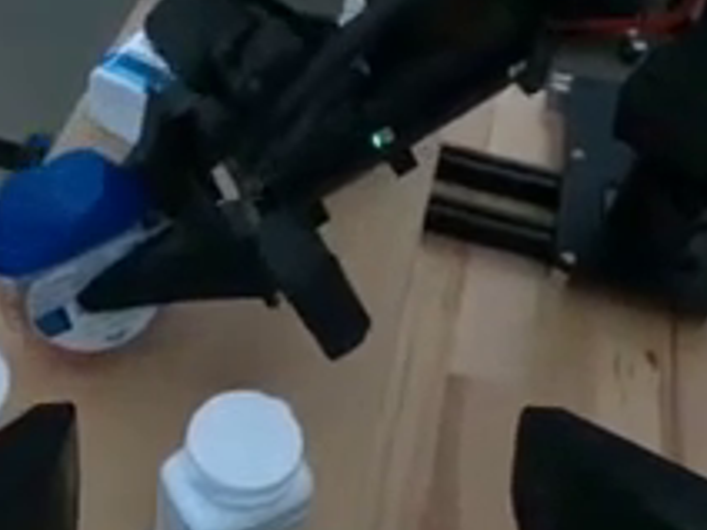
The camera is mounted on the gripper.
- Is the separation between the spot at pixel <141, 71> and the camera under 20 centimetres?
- No.
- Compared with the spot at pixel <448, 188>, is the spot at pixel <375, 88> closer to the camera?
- Yes.
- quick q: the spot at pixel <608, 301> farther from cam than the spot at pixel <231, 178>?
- Yes.
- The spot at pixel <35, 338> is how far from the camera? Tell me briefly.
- Looks like 45.0 centimetres.
